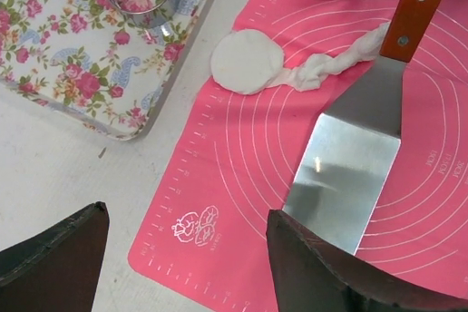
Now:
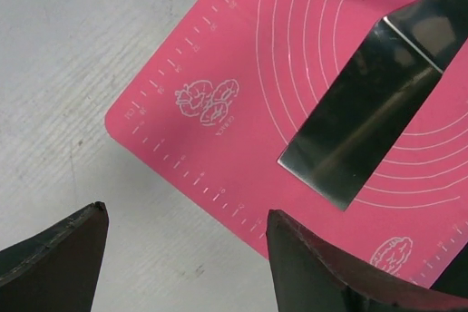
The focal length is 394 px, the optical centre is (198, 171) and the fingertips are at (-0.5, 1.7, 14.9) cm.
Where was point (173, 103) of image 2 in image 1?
[172, 235]
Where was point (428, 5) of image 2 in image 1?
[351, 97]
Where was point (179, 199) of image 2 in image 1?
[196, 307]
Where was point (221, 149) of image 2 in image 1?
[217, 260]
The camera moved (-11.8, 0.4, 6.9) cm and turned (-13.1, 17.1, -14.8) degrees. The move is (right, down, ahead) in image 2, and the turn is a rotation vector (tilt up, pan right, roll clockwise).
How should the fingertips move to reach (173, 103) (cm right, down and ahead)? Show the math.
In image 1: (172, 235)
Lens distortion: small
Without the rotation = (172, 235) rotated by (13.1, -17.1, 14.8) degrees = (44, 121)
Disparity in x = 44 - 173 = -129 px
Pixels from centre = 44 - 198 = -154 px
Depth = (focal length * move right - pixels from centre * move ahead) / disparity = (394 * (-11.8) - (-154) * 6.9) / (-129) = (-4649.2 - (-1062.6)) / (-129) = -3586.6 / (-129) = 27.8 cm
Right of the camera = (x - centre x) * depth / focal length = (173 - 198) * 27.8 / 394 = -1.8 cm
Down from the camera = (y - centre y) * depth / focal length = (103 - 171) * 27.8 / 394 = -4.8 cm
From the fingertips = (right, down, depth) - fingertips = (-1.8, -4.8, 27.8) - (-0.5, 1.7, 14.9) = (-1.3, -6.5, 12.9) cm
Would the fingertips close on that exact spot? no
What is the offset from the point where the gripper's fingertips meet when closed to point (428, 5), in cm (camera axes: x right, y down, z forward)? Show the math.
In image 1: (351, 97)
Lens distortion: small
Without the rotation = (351, 97) rotated by (13.1, -17.1, 14.8) degrees = (257, 35)
Disparity in x = 257 - 428 = -171 px
Pixels from centre = 257 - 198 = 59 px
Depth = (focal length * move right - pixels from centre * move ahead) / disparity = (394 * (-11.8) - 59 * 6.9) / (-171) = (-4649.2 - 407.1) / (-171) = -5056.3 / (-171) = 29.6 cm
Right of the camera ~ 17.6 cm
Down from the camera ~ -12.6 cm
From the fingertips = (right, down, depth) - fingertips = (17.6, -12.6, 29.6) - (-0.5, 1.7, 14.9) = (18.1, -14.3, 14.7) cm
Would the fingertips close on that exact spot? no
